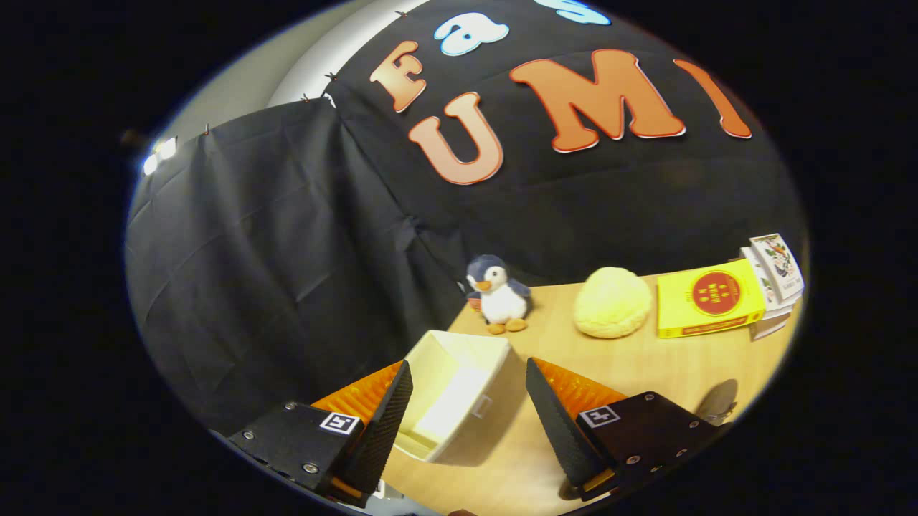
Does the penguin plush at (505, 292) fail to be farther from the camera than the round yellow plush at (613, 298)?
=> No.
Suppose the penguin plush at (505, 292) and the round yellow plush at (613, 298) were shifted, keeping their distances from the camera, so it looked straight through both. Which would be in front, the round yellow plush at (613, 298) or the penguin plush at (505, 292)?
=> The round yellow plush.
